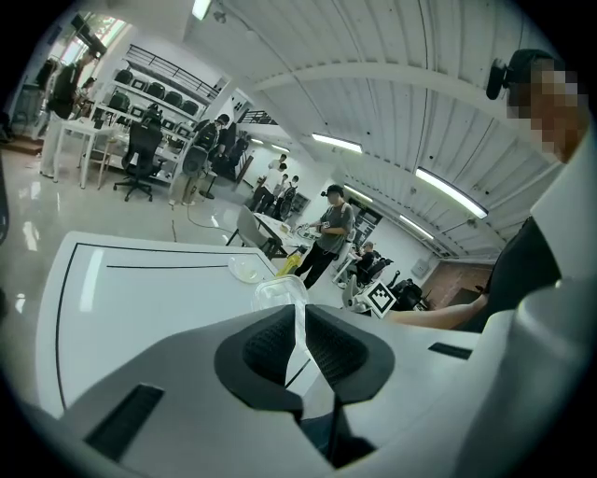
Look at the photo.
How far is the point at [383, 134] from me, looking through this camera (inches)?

Depth: 79.9 inches.

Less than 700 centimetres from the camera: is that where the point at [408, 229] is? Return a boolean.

true

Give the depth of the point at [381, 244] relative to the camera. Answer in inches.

187.6 inches.

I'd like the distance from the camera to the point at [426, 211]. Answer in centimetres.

The camera is 324.6 centimetres from the point at [426, 211].

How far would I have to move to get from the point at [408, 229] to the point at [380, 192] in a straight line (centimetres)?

Around 171.1 centimetres, point to point.

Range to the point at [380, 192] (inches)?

Approximately 171.0 inches.

